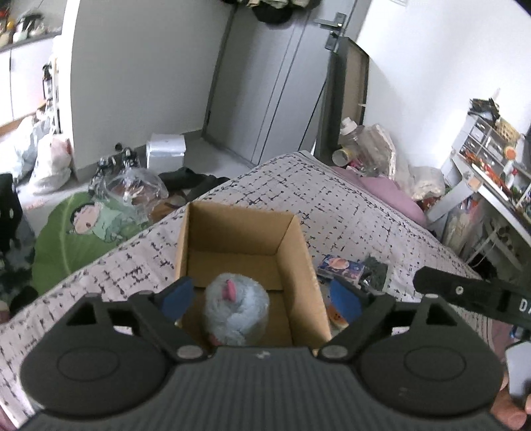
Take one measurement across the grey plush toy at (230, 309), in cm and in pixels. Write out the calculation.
Physical size ≈ 7.1 cm
Edges: (204, 308), (268, 312)
Size in pixels = √((268 - 204)² + (312 - 308)²) = 64 px
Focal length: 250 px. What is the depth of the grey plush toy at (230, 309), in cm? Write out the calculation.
Depth = focal length · physical size / size in pixels = 250 · 7.1 / 64 = 27.7 cm
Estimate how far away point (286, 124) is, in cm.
128.3
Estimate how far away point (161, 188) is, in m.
1.068
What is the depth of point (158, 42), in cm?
91.4
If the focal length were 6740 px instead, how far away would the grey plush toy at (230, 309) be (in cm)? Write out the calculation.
Depth = focal length · physical size / size in pixels = 6740 · 7.1 / 64 = 747.7 cm
